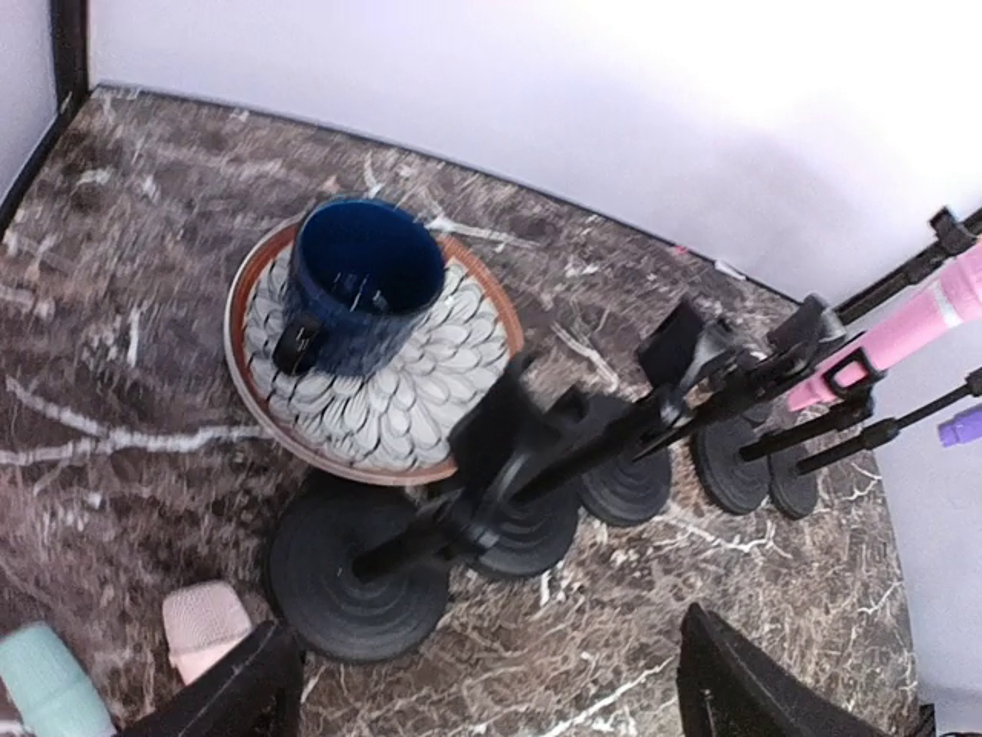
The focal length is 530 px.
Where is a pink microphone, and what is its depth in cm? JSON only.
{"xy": [936, 318], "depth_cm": 27.0}
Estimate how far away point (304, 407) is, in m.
0.312
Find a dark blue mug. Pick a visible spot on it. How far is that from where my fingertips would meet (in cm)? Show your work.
Where the fingertips would meet: pixel (490, 649), depth ≈ 9.2 cm
Dark blue mug: pixel (365, 264), depth ≈ 33.5 cm
Forward = object depth - fingertip depth = 33.5 - 9.2 = 24.3 cm
Right of the fingertips ≈ -7.6 cm
Down from the fingertips ≈ -12.3 cm
Total distance = √(forward² + right² + down²) = √(24.3² + (-7.6)² + (-12.3)²) = 28.3 cm
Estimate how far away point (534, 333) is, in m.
0.445
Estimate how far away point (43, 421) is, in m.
0.239
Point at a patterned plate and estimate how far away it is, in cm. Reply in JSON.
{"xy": [376, 429], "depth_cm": 33.0}
